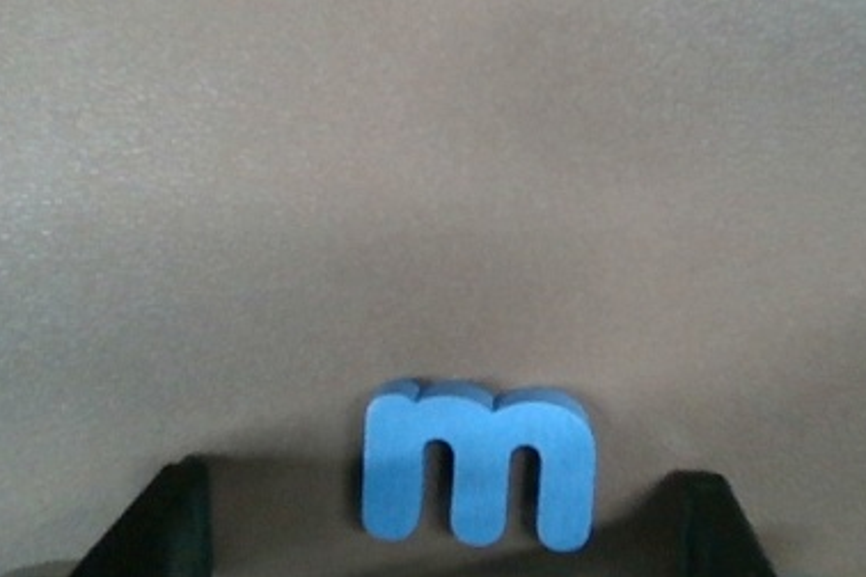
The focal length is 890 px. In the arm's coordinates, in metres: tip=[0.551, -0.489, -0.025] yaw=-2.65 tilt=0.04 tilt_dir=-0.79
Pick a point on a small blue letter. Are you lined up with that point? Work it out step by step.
Small blue letter: at (475, 468)
Going straight down, the gripper lands at: (444, 521)
Gap right in the image: about 0.008 m
Gap up in the image: about 0.019 m
Image right, in the arm's axes = (cos(yaw), sin(yaw)) = (cos(-2.65), sin(-2.65)) = (-0.882, -0.472)
Image up, in the arm's axes = (-sin(yaw), cos(yaw)) = (0.472, -0.882)
Move = gap right * image right + gap up * image up = 0.008 * (-0.882, -0.472) + 0.019 * (0.472, -0.882) = (0.002, -0.021) m
New position = tip + move = (0.551, -0.489) + (0.002, -0.021) = (0.553, -0.510) m
Length of the move = sqrt(0.002^2 + (-0.021)^2) = 0.021 m
Lined up (within 0.02 m)? 0.021 >= 0.02, so no
